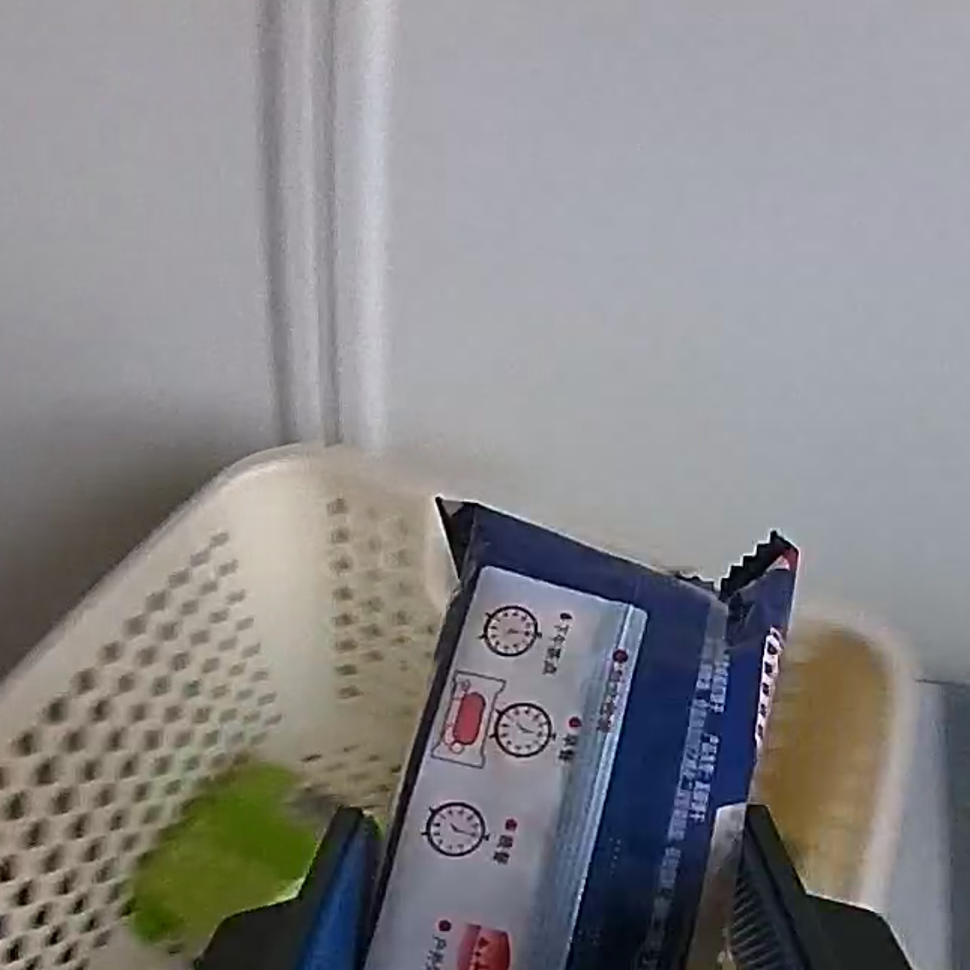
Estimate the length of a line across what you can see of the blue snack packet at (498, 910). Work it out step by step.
Real span ≈ 4.2 cm
Endpoints: (380, 890), (716, 949)
Span in pixels = √((716 − 380)² + (949 − 890)²) = 341 px
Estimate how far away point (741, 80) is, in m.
0.229
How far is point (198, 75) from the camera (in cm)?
23.6
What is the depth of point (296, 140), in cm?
25.0
